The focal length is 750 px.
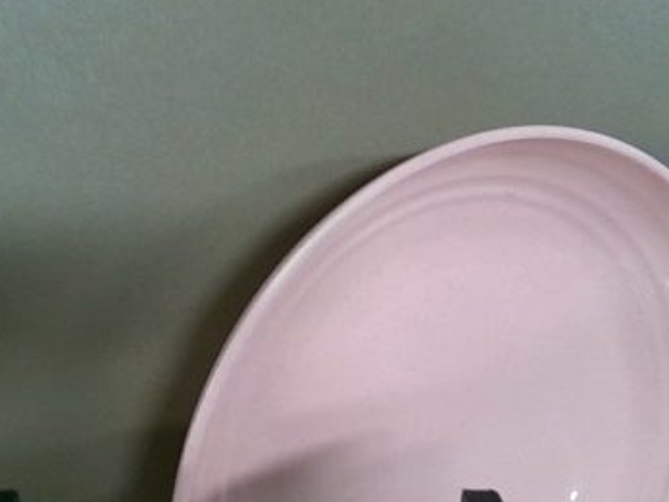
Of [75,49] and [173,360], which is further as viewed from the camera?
[173,360]

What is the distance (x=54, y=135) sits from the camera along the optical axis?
6.51 inches

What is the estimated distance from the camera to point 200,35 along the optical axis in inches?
7.01

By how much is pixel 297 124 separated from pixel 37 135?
0.213 ft

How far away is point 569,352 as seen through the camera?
9.53 inches

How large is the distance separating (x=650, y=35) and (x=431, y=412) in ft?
0.468

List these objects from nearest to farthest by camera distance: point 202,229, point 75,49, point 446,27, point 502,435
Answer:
point 75,49, point 202,229, point 446,27, point 502,435

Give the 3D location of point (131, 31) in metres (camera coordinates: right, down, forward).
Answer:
(-0.048, -0.051, 0.170)

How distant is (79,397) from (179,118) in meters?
0.071

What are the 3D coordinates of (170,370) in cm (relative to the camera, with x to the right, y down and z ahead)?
(-4.1, 3.0, 18.6)

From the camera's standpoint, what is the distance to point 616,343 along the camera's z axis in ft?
0.811

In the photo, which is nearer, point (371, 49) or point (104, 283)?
point (104, 283)

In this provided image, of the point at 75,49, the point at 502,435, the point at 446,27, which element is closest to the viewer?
the point at 75,49

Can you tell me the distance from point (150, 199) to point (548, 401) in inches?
5.60

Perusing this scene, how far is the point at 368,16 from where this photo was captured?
0.199 m

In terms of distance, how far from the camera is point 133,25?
170mm

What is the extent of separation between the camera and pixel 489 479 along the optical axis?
235mm

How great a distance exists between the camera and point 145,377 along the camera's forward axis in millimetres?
183

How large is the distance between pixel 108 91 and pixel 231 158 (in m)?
0.034

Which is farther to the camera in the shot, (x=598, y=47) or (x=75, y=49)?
(x=598, y=47)

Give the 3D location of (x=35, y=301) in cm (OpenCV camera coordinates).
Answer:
(-6.9, 1.1, 16.8)

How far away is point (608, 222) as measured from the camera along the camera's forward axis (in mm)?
228

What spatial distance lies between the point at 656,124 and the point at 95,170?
186 millimetres
